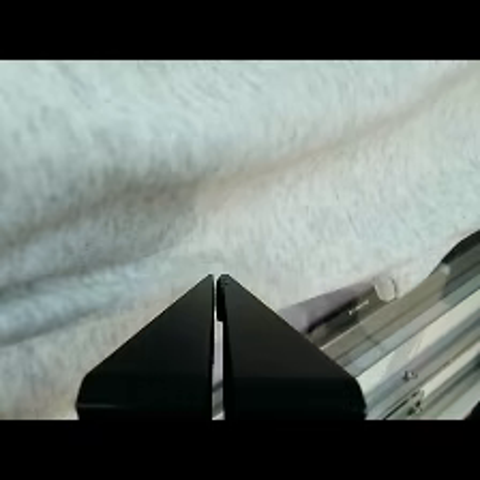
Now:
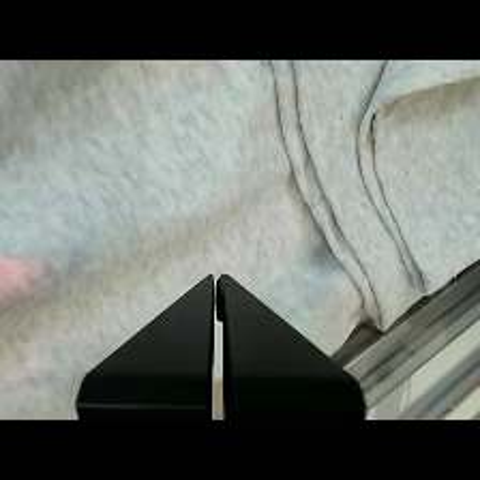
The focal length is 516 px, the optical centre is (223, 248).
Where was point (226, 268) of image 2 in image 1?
[362, 183]
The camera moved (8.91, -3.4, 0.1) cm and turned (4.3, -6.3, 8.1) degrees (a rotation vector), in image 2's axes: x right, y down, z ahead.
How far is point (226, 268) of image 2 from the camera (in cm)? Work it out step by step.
Match in image 1: (362, 183)
Lens distortion: small
With the camera's turn undone = (362, 183) rotated by (-4.3, 6.3, -8.1) degrees = (415, 197)
Shift in x = 415 - 226 = 189 px
Pixels from centre = 415 - 223 = 192 px
Depth = (focal length · move right - pixels from centre · move ahead) / shift = (516 · 8.91 - 192 · 0.1) / 189 = (4597.56 - 19.2) / 189 = 4578.36 / 189 = 24.2 cm
